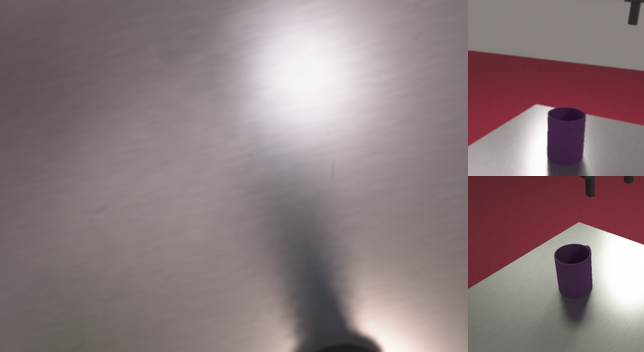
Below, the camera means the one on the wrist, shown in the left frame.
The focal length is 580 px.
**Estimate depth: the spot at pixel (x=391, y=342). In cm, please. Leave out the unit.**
49.5

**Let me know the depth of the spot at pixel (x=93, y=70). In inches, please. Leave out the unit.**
16.7

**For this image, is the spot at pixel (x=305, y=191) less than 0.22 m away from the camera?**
No

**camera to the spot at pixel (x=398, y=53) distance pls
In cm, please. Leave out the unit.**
41.6

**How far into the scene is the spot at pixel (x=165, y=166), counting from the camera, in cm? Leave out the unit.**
44.7

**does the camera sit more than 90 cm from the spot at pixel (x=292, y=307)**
No

